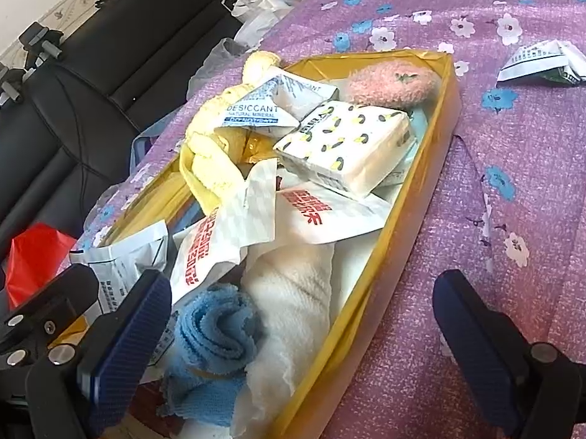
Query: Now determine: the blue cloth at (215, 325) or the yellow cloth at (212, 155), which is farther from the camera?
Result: The yellow cloth
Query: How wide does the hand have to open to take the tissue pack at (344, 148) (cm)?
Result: 6 cm
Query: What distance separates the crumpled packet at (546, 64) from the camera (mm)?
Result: 211 mm
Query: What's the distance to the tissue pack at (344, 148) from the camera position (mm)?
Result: 204 mm
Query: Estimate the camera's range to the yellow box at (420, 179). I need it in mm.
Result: 180 mm
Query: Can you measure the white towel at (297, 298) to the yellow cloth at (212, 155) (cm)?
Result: 10 cm
